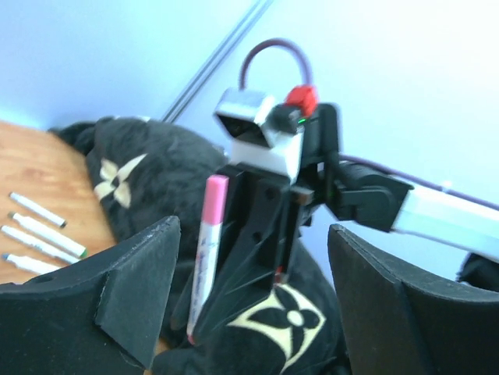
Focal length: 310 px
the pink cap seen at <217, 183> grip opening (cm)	1.3
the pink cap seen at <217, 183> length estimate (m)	0.032
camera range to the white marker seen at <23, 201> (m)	0.442
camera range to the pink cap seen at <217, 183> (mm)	191
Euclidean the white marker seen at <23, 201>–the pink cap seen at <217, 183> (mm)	403
